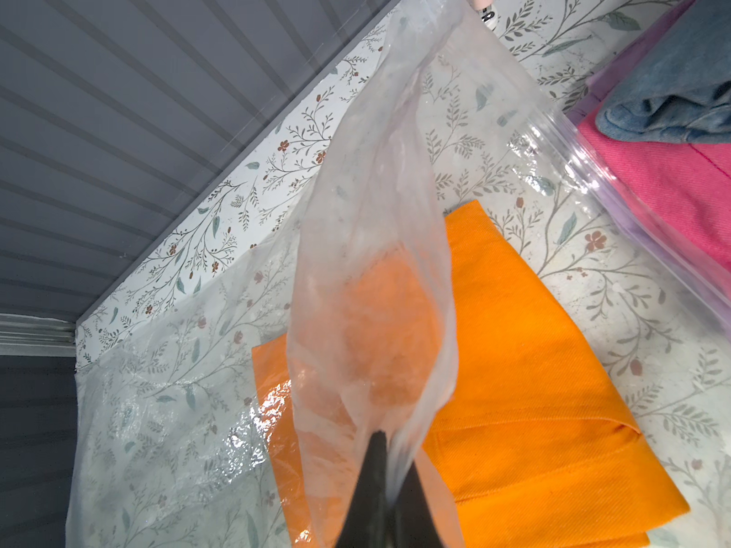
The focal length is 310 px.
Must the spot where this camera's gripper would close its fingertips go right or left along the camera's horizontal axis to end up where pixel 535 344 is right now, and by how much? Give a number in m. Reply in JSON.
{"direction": "right", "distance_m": 0.116}

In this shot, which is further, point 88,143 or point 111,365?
point 111,365

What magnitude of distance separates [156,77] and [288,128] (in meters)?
0.161

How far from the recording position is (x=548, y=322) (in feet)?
0.703

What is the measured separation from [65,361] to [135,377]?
0.881 feet

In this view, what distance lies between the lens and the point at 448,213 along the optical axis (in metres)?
0.304

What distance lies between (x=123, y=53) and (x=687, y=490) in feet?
2.087

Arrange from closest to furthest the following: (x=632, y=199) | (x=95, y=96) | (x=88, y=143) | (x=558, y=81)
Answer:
(x=632, y=199)
(x=558, y=81)
(x=95, y=96)
(x=88, y=143)

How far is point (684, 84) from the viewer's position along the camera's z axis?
183mm

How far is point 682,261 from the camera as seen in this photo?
0.194 metres

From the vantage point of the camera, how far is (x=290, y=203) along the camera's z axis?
1.347 ft

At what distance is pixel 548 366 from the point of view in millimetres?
205

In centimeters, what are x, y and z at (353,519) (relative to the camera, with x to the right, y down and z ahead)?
(-0.2, 4.8, 6.4)

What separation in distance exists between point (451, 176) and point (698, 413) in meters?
0.255

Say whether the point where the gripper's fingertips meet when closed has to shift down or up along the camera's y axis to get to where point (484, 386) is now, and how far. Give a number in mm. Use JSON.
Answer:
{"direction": "down", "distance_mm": 27}

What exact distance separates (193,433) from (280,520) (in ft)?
0.515

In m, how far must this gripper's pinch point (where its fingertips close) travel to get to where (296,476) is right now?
0.253

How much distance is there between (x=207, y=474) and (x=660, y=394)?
44.2cm

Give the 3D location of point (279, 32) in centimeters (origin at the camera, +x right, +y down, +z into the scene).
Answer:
(-11.3, -30.2, 41.7)

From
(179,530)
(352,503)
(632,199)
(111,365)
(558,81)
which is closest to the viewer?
(352,503)

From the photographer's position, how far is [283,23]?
0.411 meters

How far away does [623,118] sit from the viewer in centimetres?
21.2

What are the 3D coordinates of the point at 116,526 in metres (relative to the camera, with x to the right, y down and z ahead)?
(-0.315, 0.300, 0.413)

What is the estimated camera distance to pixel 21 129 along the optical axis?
0.385m

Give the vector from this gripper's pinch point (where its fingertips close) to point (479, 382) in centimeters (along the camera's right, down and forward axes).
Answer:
(7.8, 2.5, 12.8)

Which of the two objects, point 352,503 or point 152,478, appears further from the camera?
point 152,478

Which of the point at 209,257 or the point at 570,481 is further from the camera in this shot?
the point at 209,257
